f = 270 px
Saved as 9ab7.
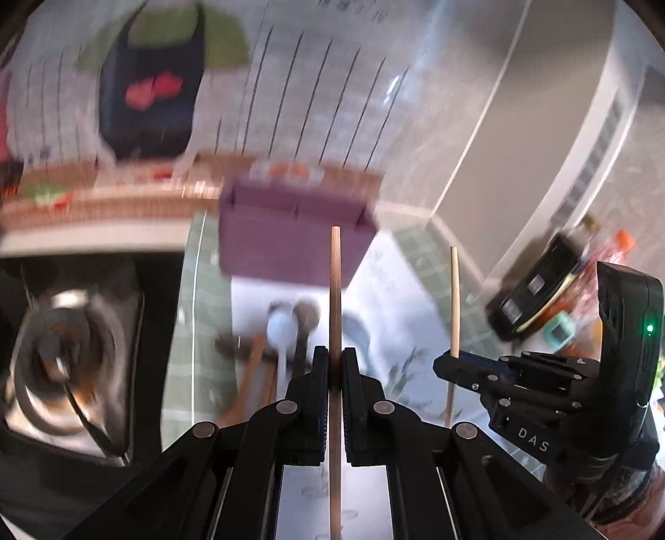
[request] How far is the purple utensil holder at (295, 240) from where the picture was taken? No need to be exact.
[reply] about 301 mm
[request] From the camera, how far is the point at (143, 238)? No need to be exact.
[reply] about 333 mm
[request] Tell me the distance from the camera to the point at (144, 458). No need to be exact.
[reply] about 147 mm
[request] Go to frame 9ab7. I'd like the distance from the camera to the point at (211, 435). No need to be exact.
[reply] about 63 mm
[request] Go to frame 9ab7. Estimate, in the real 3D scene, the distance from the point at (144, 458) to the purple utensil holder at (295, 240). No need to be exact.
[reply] about 278 mm
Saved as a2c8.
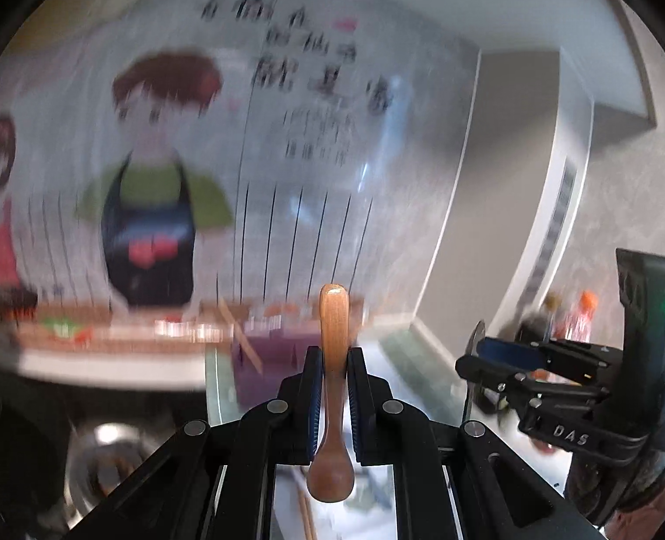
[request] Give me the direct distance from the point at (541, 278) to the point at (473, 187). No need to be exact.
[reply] about 225 mm
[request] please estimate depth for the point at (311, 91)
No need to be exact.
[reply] about 325 mm
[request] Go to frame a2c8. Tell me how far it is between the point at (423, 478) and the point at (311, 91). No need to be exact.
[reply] about 416 mm
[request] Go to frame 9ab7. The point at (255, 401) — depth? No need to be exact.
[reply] about 230 mm
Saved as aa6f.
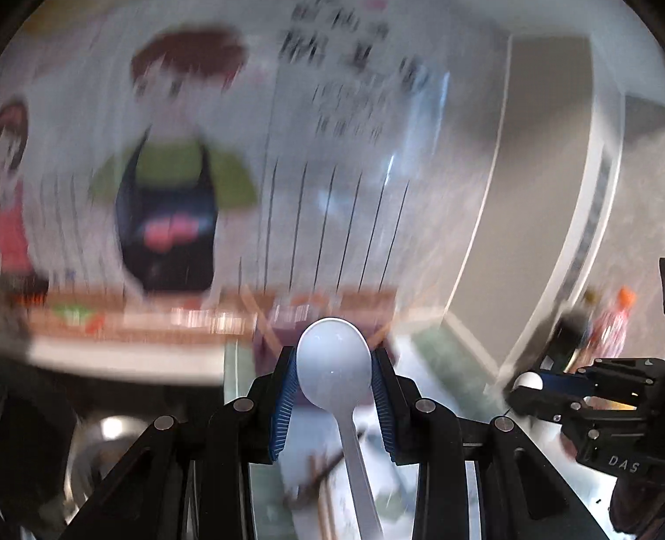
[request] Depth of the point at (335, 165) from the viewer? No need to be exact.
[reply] about 358 mm
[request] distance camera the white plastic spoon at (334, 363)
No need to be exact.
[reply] about 123 mm
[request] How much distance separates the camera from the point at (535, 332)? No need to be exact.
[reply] about 383 mm
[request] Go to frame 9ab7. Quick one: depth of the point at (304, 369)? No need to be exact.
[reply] about 273 mm
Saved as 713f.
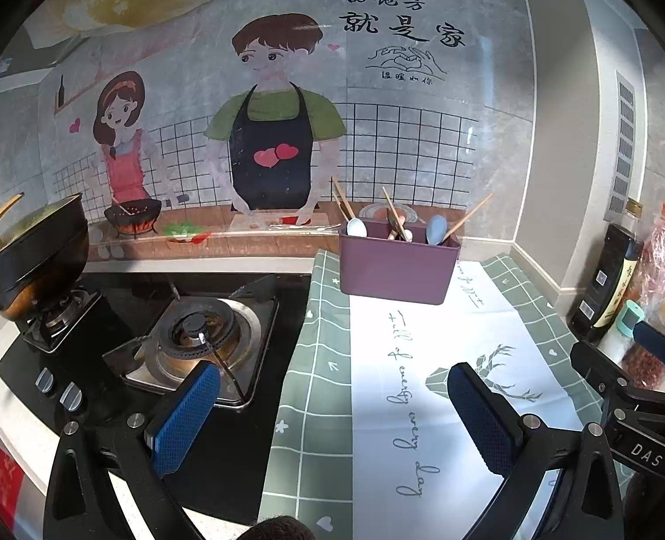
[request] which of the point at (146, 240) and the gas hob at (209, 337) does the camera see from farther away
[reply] the point at (146, 240)
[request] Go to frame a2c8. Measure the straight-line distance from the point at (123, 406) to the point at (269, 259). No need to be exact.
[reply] about 354 mm
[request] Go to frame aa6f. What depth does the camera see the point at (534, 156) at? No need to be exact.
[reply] about 327 mm
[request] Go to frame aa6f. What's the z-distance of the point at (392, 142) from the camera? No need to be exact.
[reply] about 362 mm
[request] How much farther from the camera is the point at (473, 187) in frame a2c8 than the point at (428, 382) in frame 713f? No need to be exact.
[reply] 152 mm
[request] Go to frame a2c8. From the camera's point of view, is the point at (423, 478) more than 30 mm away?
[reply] yep
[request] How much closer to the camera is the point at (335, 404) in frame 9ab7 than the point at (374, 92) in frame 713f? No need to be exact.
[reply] 296 mm
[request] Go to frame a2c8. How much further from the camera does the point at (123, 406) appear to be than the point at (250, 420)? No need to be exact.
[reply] about 221 mm
